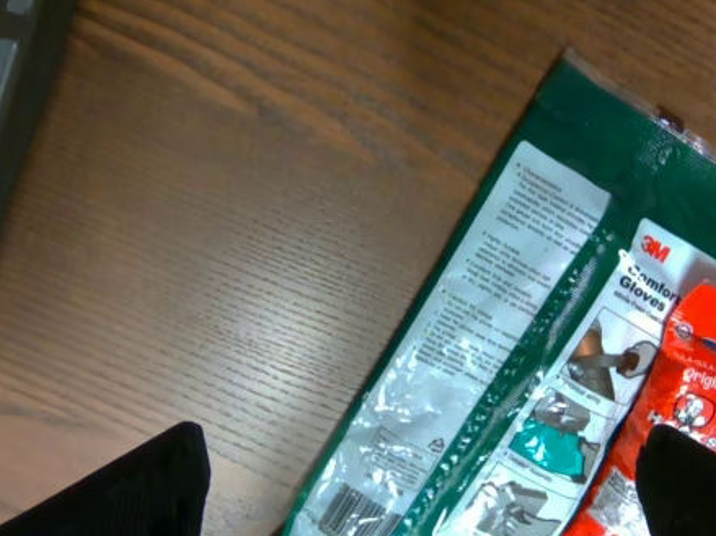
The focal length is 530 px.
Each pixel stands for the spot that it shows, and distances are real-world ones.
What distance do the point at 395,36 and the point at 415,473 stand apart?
0.704 ft

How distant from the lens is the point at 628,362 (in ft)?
0.806

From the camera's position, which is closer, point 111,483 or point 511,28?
point 111,483

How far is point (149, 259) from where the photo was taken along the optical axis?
272 millimetres

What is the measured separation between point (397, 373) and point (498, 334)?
0.177ft

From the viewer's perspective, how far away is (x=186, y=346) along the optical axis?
0.281 metres

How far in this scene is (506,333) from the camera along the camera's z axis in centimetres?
25.3

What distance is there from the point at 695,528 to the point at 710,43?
9.48 inches

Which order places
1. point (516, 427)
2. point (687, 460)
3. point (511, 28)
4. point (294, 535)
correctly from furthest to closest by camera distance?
point (294, 535), point (516, 427), point (511, 28), point (687, 460)

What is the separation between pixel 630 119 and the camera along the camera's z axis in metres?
0.236

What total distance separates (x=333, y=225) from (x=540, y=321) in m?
0.111

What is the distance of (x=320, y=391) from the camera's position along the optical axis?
280 millimetres

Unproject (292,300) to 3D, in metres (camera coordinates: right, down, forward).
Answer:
(-0.031, 0.016, 0.271)

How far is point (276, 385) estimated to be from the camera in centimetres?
28.2

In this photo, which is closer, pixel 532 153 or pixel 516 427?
pixel 532 153

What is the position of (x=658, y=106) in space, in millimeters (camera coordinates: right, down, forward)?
(142, -77, 235)

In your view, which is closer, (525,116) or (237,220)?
(525,116)

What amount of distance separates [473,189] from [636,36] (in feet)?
0.337

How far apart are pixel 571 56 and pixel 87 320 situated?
269 millimetres

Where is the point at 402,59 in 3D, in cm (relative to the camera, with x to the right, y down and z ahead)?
(2.1, -9.6, 24.1)

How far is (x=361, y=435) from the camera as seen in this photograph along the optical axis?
274mm

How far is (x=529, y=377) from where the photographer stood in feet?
0.834

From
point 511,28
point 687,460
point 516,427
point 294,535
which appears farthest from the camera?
point 294,535
